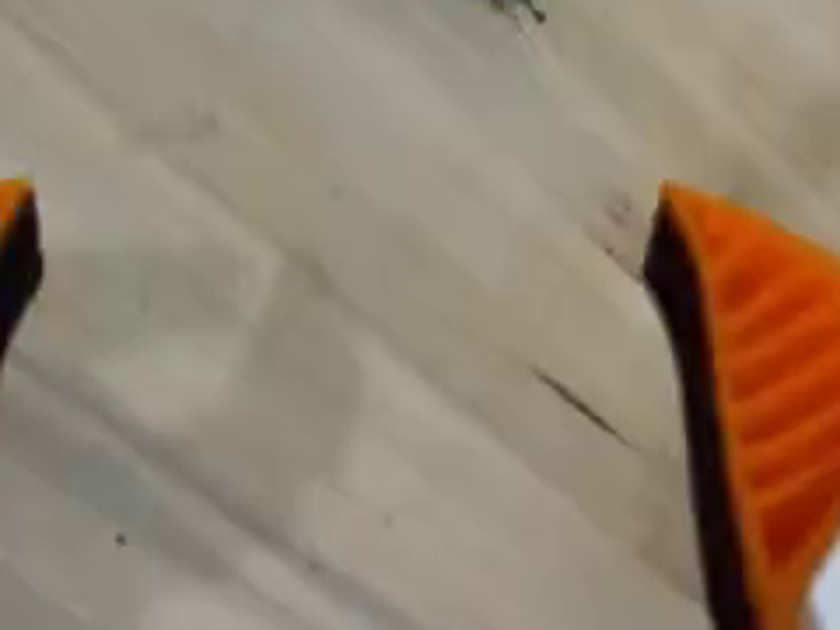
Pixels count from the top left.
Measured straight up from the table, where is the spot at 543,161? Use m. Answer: 0.000 meters
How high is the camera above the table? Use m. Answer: 0.452 meters
